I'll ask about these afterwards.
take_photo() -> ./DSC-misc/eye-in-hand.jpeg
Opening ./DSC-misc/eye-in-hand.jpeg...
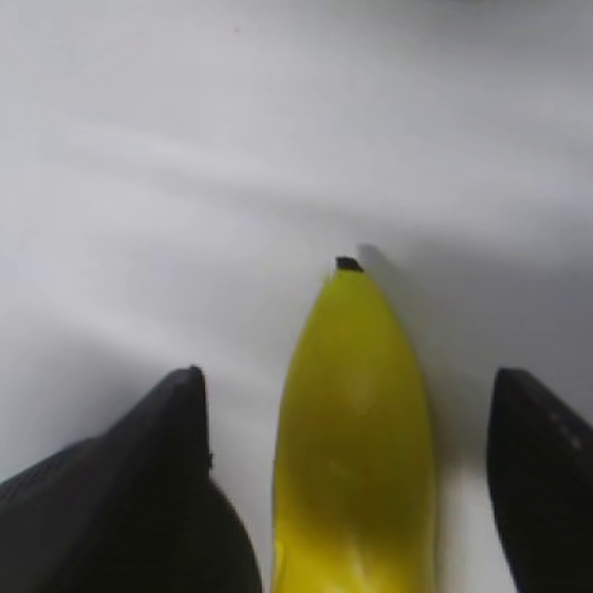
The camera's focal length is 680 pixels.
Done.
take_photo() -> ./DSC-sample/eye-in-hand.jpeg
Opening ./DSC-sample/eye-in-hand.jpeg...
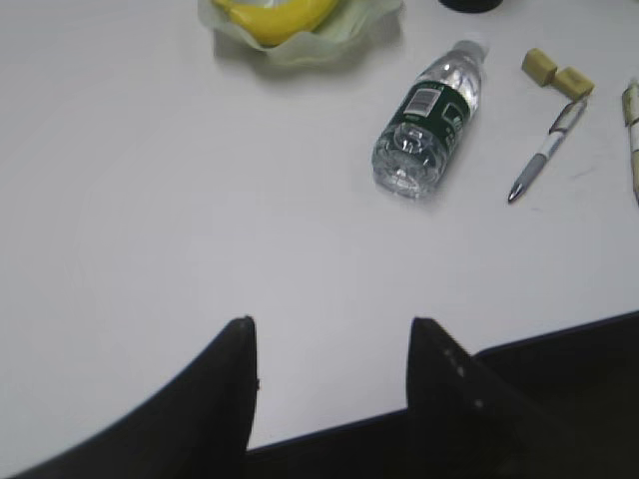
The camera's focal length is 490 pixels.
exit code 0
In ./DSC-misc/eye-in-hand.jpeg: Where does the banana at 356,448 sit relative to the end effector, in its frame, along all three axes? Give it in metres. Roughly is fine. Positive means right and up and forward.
(0.00, -0.01, 0.01)
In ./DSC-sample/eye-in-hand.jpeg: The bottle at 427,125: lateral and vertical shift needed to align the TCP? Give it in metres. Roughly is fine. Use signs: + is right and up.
(0.08, 0.01)
